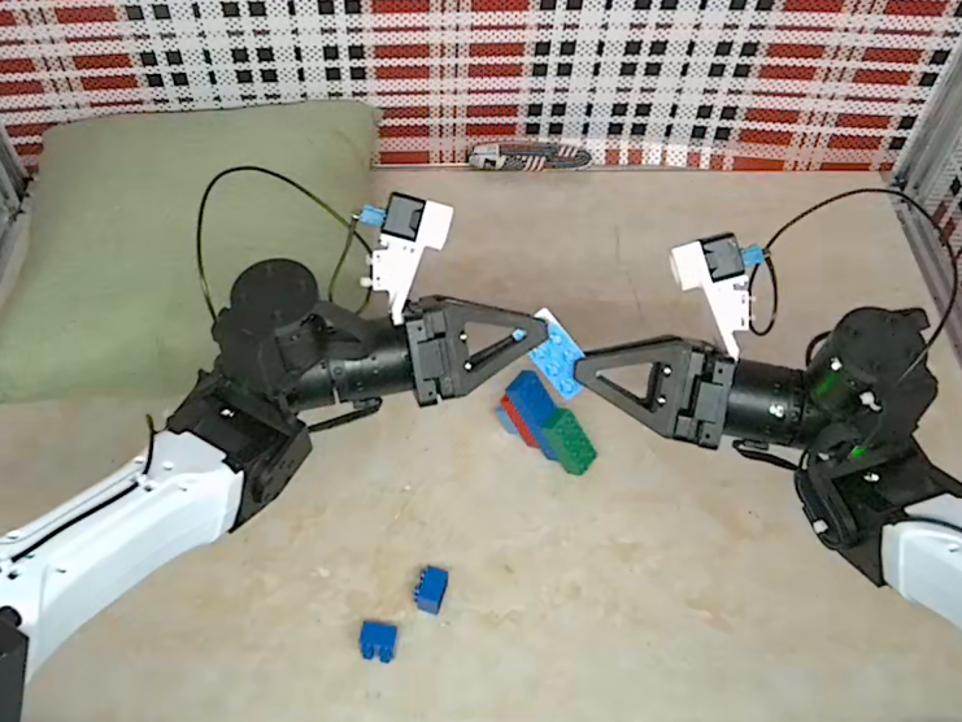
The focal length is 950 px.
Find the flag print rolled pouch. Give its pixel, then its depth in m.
(493, 153), 1.230 m
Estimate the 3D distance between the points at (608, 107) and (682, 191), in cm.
14.6
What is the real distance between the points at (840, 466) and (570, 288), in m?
0.514
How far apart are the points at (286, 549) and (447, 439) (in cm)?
19.9
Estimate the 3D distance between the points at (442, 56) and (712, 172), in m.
0.401
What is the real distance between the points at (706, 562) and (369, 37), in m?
0.688
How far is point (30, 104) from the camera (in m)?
1.188
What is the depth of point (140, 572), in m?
0.541
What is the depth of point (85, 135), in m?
1.191
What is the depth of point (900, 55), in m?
1.140
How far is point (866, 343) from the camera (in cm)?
60.3
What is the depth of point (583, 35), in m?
1.138
